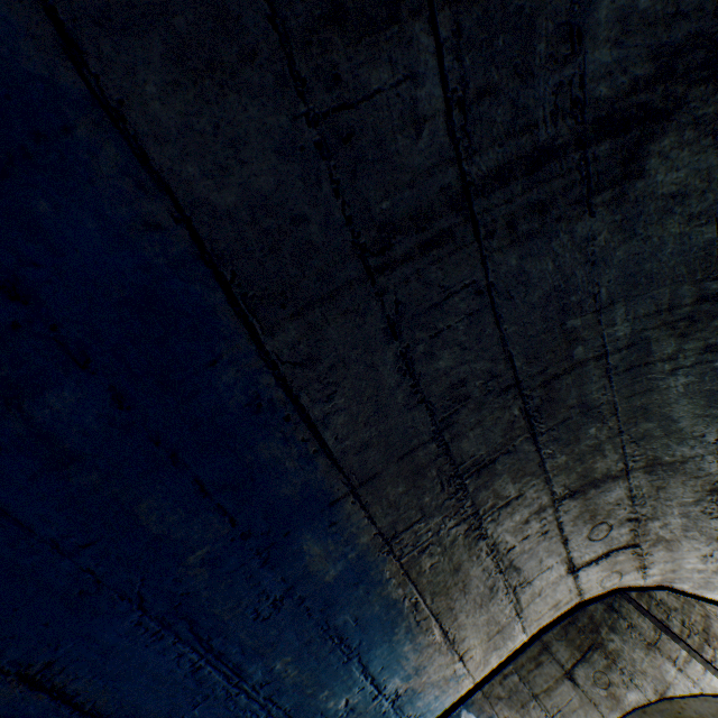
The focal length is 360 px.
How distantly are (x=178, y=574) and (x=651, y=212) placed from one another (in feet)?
5.54

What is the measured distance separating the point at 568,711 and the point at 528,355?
3319mm

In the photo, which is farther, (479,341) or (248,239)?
(479,341)

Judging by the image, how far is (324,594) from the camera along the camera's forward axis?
4.00 ft

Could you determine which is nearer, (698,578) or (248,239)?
(248,239)

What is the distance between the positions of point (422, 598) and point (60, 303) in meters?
1.51

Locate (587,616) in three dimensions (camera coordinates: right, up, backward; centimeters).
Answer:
(196, -222, -309)

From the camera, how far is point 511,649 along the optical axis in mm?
1738

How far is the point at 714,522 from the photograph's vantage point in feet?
5.08

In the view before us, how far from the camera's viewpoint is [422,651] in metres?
1.49

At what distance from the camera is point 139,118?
2.14ft

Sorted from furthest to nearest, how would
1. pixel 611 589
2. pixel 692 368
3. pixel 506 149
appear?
pixel 611 589 → pixel 692 368 → pixel 506 149

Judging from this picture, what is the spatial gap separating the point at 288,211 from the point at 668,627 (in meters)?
3.77

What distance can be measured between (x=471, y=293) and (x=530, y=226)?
0.81 feet

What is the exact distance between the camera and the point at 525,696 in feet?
9.69

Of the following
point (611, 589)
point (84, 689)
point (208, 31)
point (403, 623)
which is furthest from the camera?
point (611, 589)

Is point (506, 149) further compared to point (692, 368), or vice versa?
point (692, 368)

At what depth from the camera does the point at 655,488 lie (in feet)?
5.02

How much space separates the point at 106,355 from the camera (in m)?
0.78

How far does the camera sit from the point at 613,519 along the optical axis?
1.61 m

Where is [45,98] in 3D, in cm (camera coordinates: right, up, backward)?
(-52, 43, -59)

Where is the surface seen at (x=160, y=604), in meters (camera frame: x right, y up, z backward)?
(-0.56, -0.69, -1.02)

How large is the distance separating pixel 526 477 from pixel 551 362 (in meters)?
0.48
